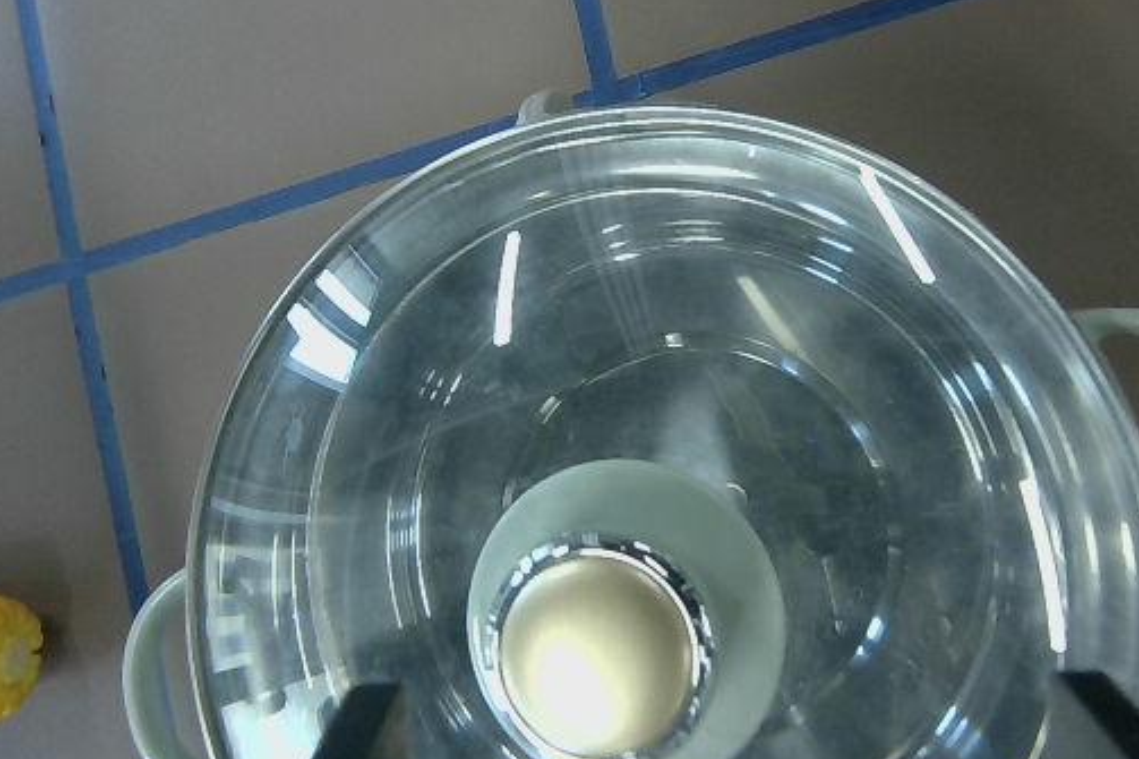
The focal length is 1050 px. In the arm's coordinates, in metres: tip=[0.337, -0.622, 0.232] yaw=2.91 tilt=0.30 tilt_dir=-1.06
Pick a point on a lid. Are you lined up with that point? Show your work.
Lid: pixel (639, 617)
Spot straight below the gripper: (763, 625)
Offset right in the image ≈ -0.021 m
Offset up in the image ≈ 0.005 m
Image right, in the arm's axes = (cos(yaw), sin(yaw)) = (cos(2.91), sin(2.91)) = (-0.973, 0.230)
Image up, in the arm's axes = (-sin(yaw), cos(yaw)) = (-0.230, -0.973)
Move = offset right × image right + offset up × image up = -0.021 × (-0.973, 0.230) + 0.005 × (-0.230, -0.973) = (0.019, -0.010) m
Goal = tip + move = (0.337, -0.622) + (0.019, -0.010) = (0.356, -0.632) m
Length of the move = √(0.019² + (-0.010)²) = 0.021 m
Lined up (within 0.02 m)? 0.021 ≥ 0.02, so no
